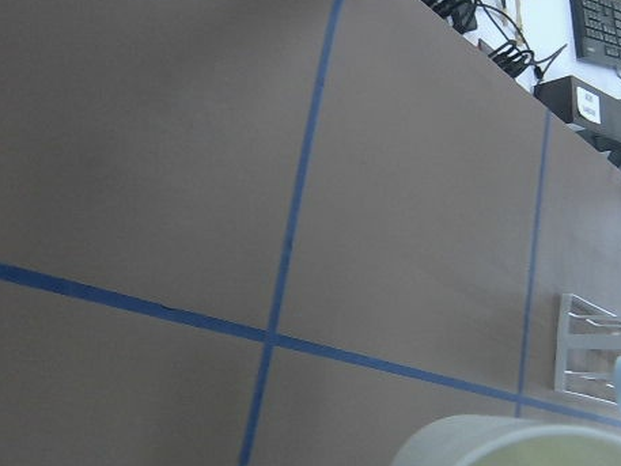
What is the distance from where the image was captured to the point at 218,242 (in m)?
0.503

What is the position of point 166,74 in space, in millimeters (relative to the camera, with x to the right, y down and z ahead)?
(-109, -120, 485)

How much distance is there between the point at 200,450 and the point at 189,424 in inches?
0.87

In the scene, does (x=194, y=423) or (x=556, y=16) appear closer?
(x=194, y=423)

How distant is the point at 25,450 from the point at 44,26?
10.74 inches

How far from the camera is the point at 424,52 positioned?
69.6 centimetres

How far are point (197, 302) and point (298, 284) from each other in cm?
10.0

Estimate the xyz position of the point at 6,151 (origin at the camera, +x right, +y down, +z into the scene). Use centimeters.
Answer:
(-19.0, -5.1, 40.7)

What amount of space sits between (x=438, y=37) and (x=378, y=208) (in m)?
0.232

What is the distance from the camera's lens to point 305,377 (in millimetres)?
548

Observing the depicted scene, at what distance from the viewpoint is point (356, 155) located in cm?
61.2

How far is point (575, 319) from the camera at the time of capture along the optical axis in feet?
2.859

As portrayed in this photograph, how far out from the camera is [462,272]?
71.0 cm

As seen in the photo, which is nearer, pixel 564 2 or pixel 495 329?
pixel 495 329

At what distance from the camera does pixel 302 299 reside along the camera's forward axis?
554 mm

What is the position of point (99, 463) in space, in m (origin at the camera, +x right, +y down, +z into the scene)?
(-0.140, 0.154, 0.428)

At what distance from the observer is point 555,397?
2.705 feet

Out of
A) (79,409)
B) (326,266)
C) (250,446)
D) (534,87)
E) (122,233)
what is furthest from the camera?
(534,87)

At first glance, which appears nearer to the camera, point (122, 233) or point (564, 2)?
point (122, 233)

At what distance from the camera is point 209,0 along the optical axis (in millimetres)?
516

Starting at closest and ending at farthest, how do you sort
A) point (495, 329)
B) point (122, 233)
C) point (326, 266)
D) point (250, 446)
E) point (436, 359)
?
1. point (122, 233)
2. point (250, 446)
3. point (326, 266)
4. point (436, 359)
5. point (495, 329)

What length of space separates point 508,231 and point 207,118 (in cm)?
43.9

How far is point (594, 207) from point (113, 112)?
2.477 feet
